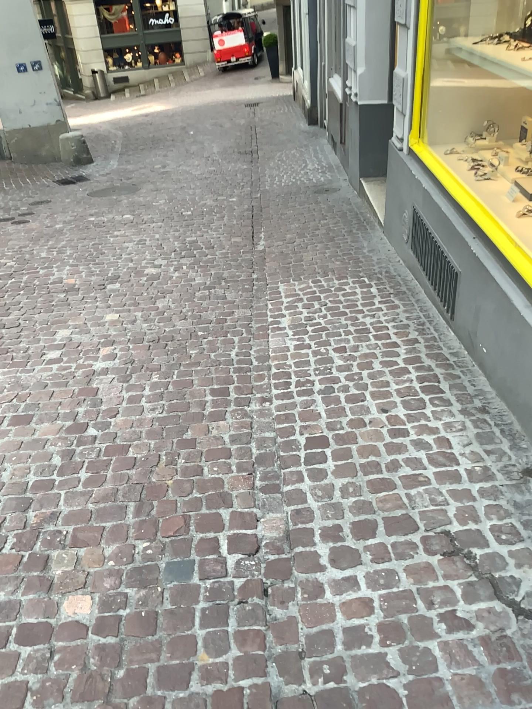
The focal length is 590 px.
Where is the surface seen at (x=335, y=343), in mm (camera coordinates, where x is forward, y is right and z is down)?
(3348, 401, -19)

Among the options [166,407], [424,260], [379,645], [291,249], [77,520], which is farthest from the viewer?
[291,249]

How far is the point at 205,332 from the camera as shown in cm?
366

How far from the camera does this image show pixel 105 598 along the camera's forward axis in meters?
1.85

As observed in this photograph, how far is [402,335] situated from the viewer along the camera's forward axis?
334 centimetres

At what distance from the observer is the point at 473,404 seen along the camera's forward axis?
103 inches

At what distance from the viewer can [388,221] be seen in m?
4.71

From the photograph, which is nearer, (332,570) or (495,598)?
(495,598)

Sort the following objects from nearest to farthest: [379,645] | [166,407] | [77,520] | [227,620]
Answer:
[379,645] < [227,620] < [77,520] < [166,407]

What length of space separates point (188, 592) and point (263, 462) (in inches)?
27.6

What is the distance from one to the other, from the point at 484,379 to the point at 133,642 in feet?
6.37

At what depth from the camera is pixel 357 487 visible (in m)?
2.24

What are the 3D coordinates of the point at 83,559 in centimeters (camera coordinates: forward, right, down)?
(200, -62, 72)

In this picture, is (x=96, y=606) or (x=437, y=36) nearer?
(x=96, y=606)

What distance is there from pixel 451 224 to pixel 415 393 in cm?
100

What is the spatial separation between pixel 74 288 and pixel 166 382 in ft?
5.96

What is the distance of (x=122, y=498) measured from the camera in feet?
7.47

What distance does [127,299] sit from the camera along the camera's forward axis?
4.27 meters

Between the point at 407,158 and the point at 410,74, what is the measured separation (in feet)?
1.76

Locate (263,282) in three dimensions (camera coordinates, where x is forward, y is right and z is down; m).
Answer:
(4.35, -0.01, -0.48)

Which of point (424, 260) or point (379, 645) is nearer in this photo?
point (379, 645)

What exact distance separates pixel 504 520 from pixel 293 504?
73 centimetres

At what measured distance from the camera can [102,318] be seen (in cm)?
397
